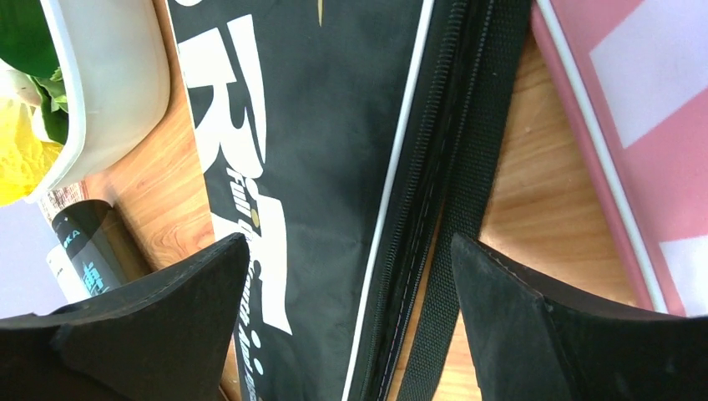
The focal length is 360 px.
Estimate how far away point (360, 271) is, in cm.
17.9
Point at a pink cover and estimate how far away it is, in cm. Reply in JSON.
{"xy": [638, 39], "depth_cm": 10.2}
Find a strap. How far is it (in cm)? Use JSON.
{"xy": [505, 28], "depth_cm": 12.4}
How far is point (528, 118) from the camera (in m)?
0.136
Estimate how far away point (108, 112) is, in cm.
24.8
